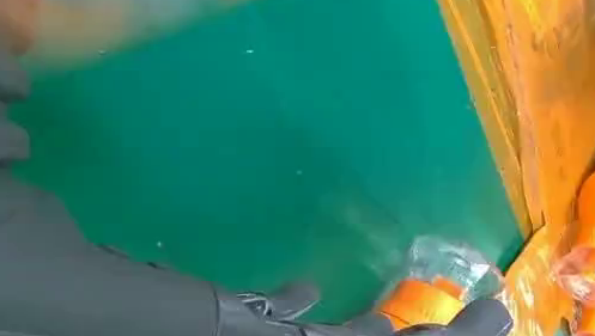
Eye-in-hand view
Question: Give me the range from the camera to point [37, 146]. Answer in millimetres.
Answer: 184 mm

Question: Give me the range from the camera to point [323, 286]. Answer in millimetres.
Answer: 274 mm

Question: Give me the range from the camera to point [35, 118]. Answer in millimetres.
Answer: 182 mm

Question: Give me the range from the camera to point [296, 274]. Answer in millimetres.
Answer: 261 mm

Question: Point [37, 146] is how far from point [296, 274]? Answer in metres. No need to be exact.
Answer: 0.13 m

